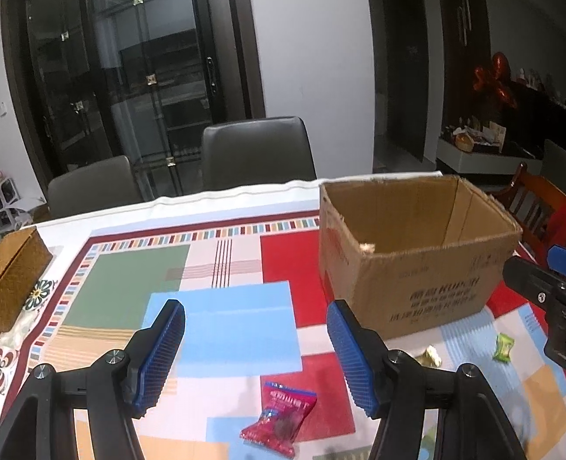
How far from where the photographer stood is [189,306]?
1.233 ft

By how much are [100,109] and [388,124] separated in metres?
3.367

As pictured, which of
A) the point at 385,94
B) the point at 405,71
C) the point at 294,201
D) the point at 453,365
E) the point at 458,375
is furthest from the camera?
the point at 385,94

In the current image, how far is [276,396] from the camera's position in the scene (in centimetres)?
23.9

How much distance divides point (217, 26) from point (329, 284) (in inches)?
54.69

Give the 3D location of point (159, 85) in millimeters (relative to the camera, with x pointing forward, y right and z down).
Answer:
(1209, -655, -805)

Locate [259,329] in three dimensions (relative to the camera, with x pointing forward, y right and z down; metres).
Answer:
(0.338, -0.030, 0.132)

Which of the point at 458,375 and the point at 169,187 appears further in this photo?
the point at 169,187

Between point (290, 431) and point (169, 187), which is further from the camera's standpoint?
point (169, 187)

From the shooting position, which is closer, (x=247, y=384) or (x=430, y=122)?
(x=247, y=384)

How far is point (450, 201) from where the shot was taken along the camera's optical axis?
36.6 cm

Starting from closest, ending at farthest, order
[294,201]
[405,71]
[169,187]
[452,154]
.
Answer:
1. [294,201]
2. [169,187]
3. [452,154]
4. [405,71]

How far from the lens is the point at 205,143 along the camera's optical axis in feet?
2.908

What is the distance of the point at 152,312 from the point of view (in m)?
0.364

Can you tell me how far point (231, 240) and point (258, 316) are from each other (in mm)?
188

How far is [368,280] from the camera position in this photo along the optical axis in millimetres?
230

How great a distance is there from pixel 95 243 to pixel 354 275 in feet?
1.928

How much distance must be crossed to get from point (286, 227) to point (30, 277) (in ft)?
1.941

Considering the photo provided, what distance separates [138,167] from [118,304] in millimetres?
1379

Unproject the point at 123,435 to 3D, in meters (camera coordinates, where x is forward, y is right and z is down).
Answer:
(0.042, -0.037, 0.050)

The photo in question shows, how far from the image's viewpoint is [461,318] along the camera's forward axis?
0.310 meters

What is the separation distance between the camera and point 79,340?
308 mm

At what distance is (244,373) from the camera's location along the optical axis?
28.5 cm
